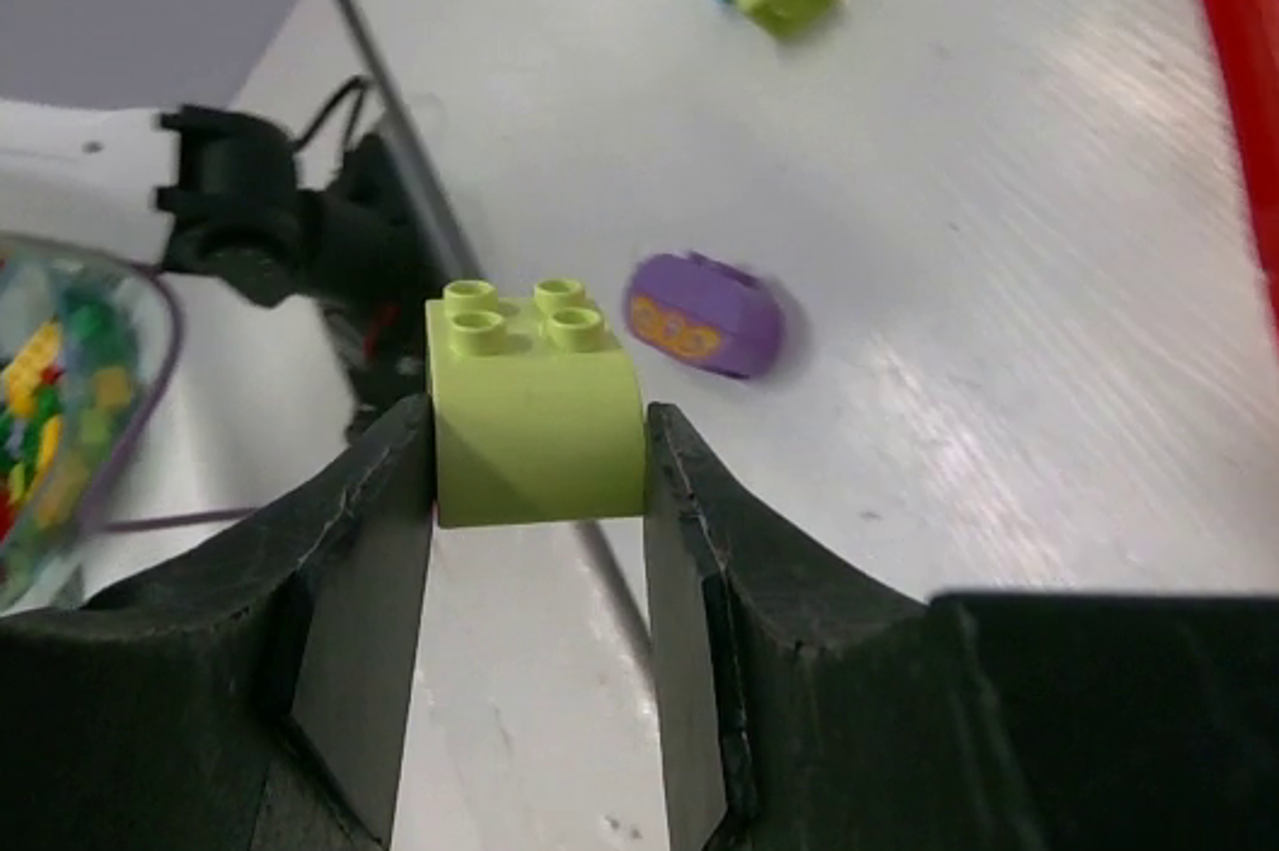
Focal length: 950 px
- Please work out how wide the purple lego at (697, 308) is. [cm]
= 4.3
- depth of the purple lego at (697, 308)
[cm]
= 37.9
- wondering how long the purple lego at (697, 308) is
[cm]
= 6.7
